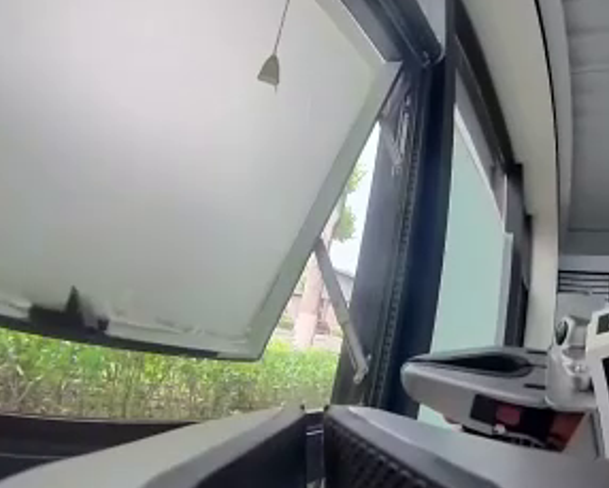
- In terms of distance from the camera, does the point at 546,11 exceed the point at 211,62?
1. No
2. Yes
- 2. Yes
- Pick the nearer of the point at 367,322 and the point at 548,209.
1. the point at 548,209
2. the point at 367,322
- 2. the point at 367,322
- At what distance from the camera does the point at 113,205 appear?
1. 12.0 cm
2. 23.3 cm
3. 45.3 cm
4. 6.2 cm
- 3. 45.3 cm
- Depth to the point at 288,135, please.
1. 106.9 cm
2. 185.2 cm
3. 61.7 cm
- 3. 61.7 cm
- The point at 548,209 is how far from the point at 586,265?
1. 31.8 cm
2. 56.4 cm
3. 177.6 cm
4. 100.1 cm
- 3. 177.6 cm
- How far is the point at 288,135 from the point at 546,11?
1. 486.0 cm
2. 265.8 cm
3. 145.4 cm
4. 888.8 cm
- 3. 145.4 cm
